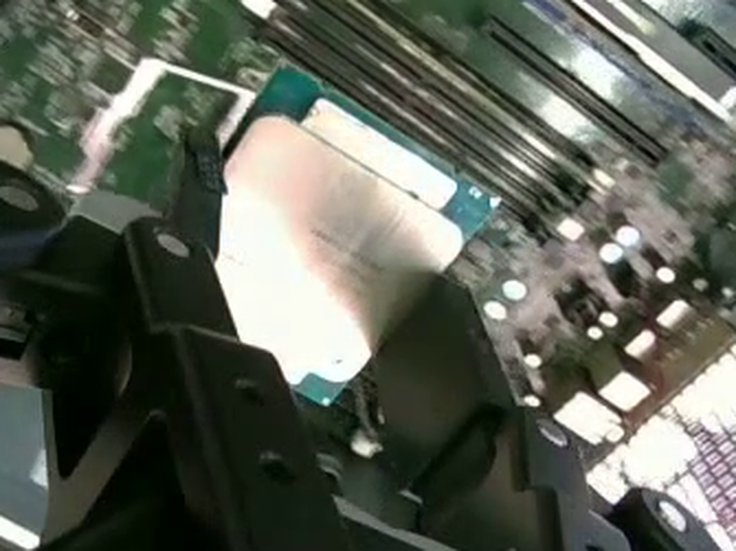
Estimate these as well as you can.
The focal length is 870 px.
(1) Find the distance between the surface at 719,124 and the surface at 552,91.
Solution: Estimated: 0.074 m.
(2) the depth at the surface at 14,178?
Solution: Looks like 0.111 m.
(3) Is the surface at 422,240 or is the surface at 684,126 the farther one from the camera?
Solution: My answer is the surface at 684,126.
